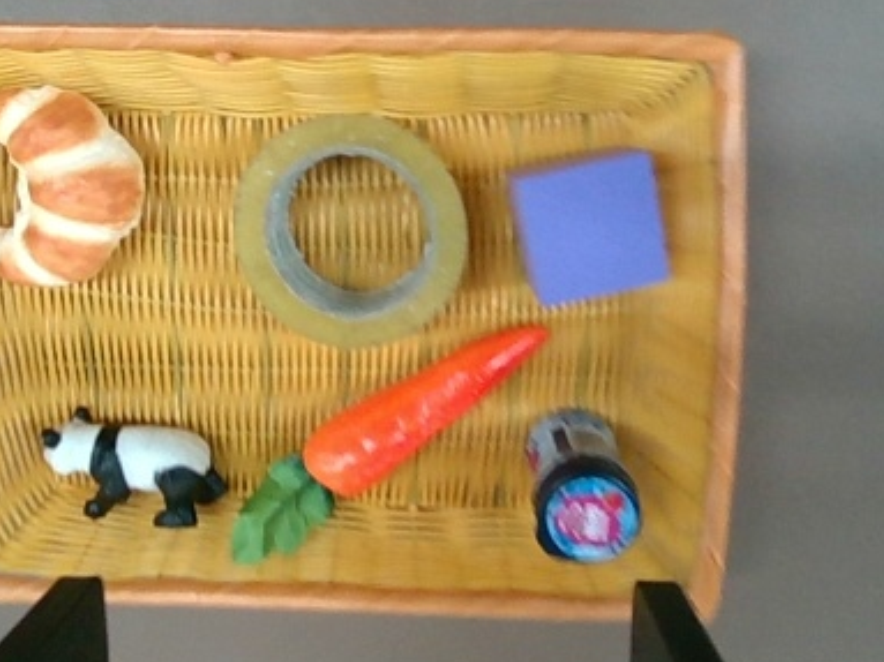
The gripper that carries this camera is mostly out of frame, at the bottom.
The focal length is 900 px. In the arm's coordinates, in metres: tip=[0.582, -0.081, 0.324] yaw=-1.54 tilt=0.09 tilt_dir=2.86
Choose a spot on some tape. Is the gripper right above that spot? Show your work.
Tape: at (321, 310)
Where the gripper would land: (418, 329)
Offset right in the image ≈ -0.047 m
Offset up in the image ≈ 0.010 m
Image right, in the arm's axes = (cos(yaw), sin(yaw)) = (cos(-1.54), sin(-1.54)) = (0.031, -1.000)
Image up, in the arm's axes = (-sin(yaw), cos(yaw)) = (1.000, 0.031)
Move = offset right × image right + offset up × image up = -0.047 × (0.031, -1.000) + 0.010 × (1.000, 0.031) = (0.009, 0.047) m
Target = tip + move = (0.582, -0.081) + (0.009, 0.047) = (0.591, -0.034) m
Distance to move = √(0.009² + 0.047²) = 0.048 m
Lined up (within 0.02 m)? 0.048 ≥ 0.02, so no
